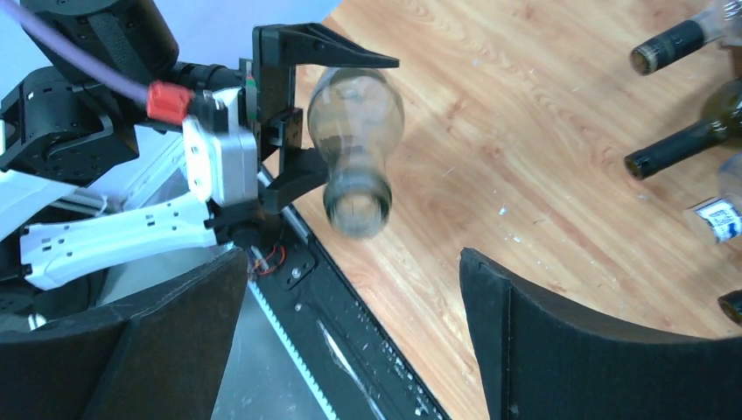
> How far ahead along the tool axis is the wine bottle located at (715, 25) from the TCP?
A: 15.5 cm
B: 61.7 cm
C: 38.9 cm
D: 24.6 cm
D
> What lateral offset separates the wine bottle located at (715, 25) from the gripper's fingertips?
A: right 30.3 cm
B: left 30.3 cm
A
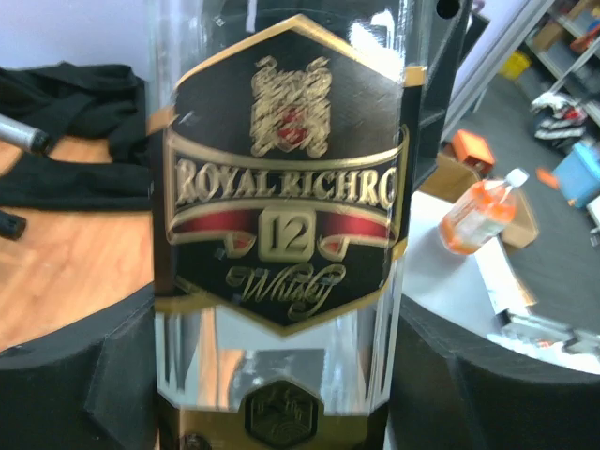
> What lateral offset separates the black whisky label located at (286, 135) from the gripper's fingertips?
Right 0.3 cm.
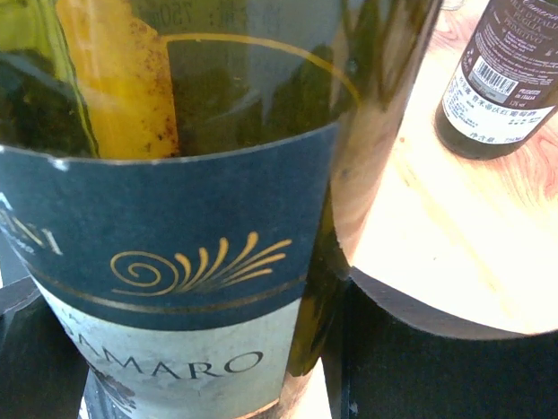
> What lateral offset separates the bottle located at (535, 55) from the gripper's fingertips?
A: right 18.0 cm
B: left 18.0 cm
A
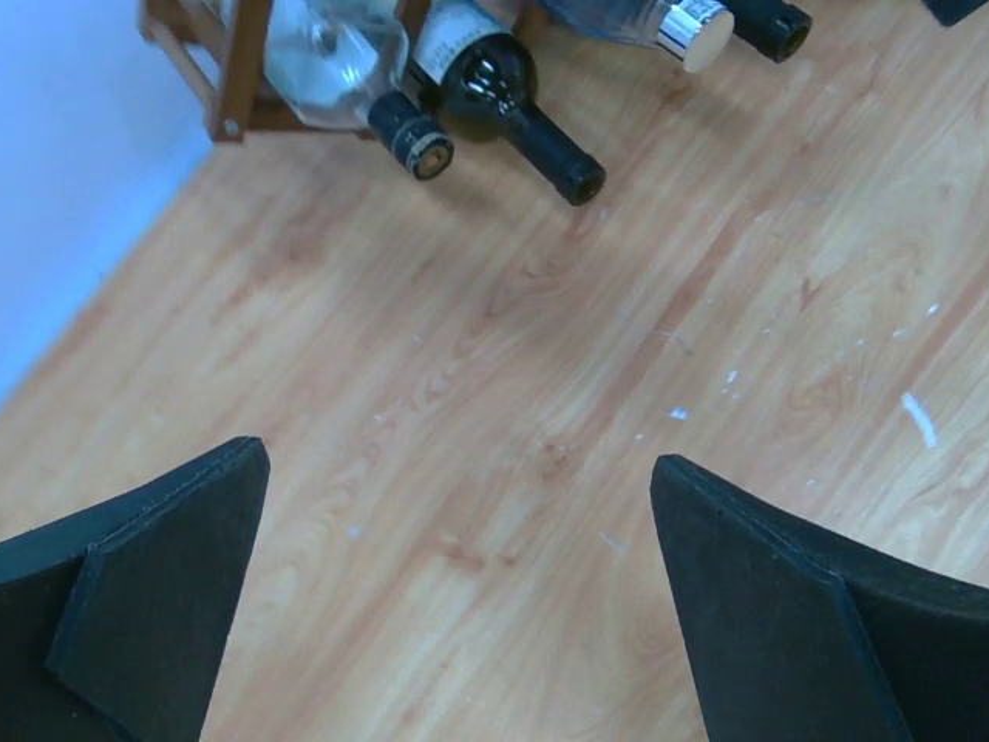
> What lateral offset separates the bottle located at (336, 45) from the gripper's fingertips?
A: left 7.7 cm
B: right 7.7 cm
A
